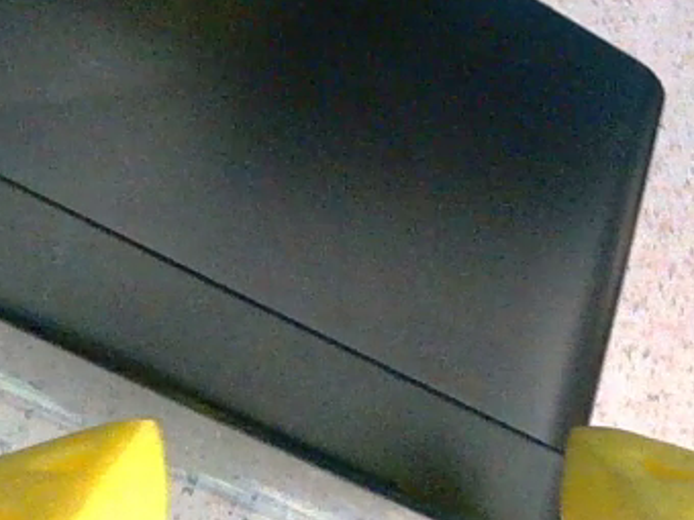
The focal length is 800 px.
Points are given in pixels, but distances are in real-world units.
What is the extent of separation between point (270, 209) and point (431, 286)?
0.083 ft

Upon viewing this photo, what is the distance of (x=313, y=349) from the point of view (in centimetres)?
10.4

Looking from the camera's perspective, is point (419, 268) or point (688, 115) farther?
point (688, 115)

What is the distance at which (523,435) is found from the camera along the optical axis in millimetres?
112

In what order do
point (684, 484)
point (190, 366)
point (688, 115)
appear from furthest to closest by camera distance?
point (688, 115), point (190, 366), point (684, 484)

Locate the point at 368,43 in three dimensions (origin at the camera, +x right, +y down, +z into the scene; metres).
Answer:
(0.003, -0.033, 0.117)

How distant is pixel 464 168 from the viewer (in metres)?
0.118

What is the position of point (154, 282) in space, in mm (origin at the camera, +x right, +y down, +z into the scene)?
(-24, 3, 99)

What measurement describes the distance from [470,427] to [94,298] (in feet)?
0.170

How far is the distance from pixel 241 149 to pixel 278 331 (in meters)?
0.025

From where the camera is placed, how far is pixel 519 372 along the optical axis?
0.114m

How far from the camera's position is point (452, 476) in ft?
0.353

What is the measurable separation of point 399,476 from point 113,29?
0.070 m

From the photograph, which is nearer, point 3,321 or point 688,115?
point 3,321

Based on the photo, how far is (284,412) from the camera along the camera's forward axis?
0.102 meters

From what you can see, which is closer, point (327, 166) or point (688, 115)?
point (327, 166)

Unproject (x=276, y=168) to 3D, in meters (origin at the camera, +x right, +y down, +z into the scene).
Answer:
(-0.010, -0.013, 0.107)

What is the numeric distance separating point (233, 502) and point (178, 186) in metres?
0.190

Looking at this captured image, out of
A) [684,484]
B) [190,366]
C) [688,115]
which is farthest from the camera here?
[688,115]

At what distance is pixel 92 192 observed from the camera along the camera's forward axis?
99 millimetres

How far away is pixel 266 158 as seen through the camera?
107mm

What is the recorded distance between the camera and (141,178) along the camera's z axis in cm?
10.1

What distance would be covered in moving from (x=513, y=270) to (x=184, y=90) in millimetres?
53
